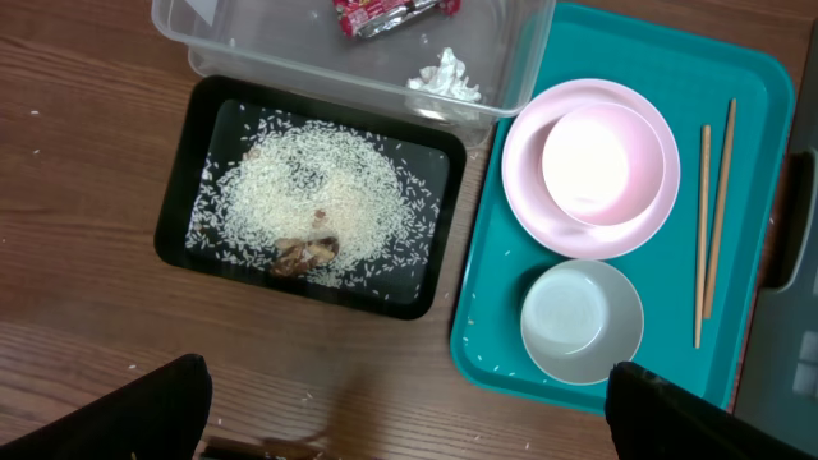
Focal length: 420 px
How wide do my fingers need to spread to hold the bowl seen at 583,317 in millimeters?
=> 114
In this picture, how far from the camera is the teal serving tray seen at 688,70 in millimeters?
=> 450
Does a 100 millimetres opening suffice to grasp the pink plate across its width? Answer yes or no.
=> No
